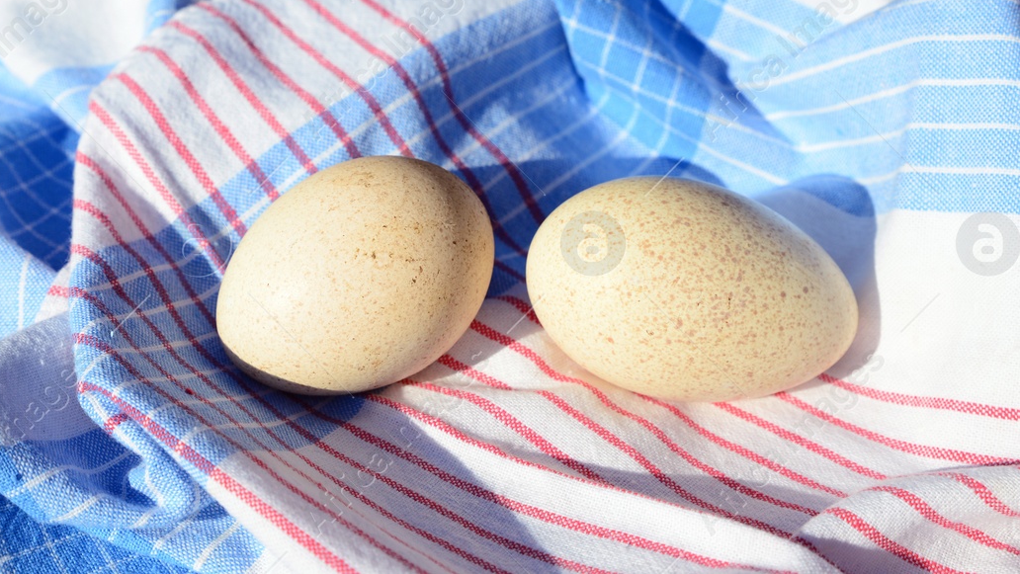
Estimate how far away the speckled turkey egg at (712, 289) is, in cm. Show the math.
Endpoints: (527, 287), (853, 289)
True size ≈ 7.3 cm
Size in pixels = √((853 − 527)² + (289 − 287)²) = 326 px
Focal length ≈ 2520 px
Distance = focal length × true size ÷ size in pixels = 2520 × 7.3 ÷ 326 = 56.4 cm
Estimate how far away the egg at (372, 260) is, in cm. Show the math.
Endpoints: (222, 276), (492, 276)
True size ≈ 6.0 cm
Size in pixels = 492 − 222 = 270 px
Distance = focal length × true size ÷ size in pixels = 2520 × 6.0 ÷ 270 = 56.0 cm
